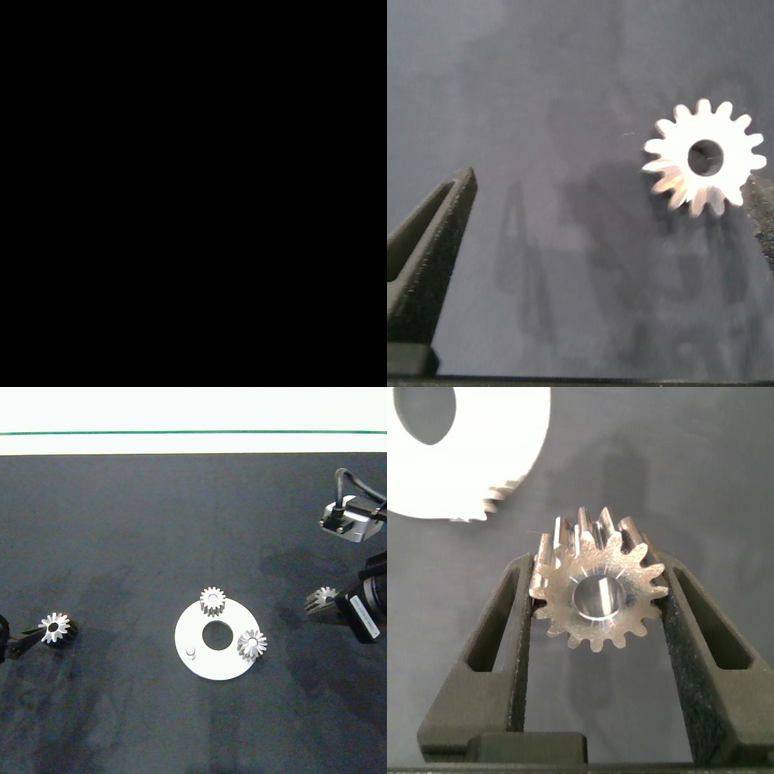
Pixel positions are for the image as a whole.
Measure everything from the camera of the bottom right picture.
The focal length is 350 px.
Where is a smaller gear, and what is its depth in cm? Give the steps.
Location: (596, 593)
Endpoints: (541, 619), (648, 544)
Apparent span = sqrt((648 - 541)^2 + (619 - 544)^2) = 131 px
True span ≈ 4.1 cm
Distance from the camera = focal length * true span / apparent span = 350 * 4.1 / 131 = 11.0 cm
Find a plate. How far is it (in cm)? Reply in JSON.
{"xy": [494, 461], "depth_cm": 21.1}
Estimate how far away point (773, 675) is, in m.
0.07
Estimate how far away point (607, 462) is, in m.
0.21
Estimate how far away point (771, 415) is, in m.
0.19
